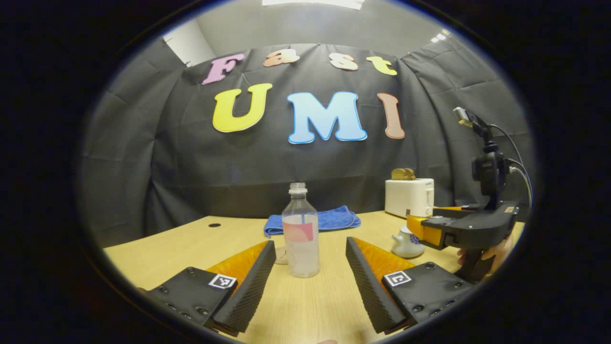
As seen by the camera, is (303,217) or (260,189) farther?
(260,189)

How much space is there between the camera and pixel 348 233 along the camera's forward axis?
466 millimetres

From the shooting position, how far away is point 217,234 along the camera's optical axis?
0.463m

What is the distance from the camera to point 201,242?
0.372 meters

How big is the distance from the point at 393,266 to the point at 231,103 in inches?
35.80

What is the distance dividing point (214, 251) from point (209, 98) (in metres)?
0.904

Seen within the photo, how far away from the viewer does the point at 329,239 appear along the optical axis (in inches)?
17.10

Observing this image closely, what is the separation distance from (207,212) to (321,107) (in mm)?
869

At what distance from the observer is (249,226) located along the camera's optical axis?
570mm

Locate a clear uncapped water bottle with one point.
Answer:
[300, 234]

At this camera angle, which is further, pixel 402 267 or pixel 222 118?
pixel 222 118

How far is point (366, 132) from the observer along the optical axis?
68.8 centimetres

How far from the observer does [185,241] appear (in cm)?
35.4

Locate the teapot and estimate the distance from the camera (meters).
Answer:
[405,242], 0.244 meters

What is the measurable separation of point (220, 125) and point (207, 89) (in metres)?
0.374

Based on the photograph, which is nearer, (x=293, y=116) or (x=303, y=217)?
(x=303, y=217)

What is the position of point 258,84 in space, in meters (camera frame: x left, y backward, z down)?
(0.261, -0.673, -0.560)

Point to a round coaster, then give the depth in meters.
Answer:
(281,255), 0.328 meters

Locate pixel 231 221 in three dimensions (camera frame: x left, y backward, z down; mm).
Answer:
(359, -638, 257)

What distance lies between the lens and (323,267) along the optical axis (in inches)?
10.89
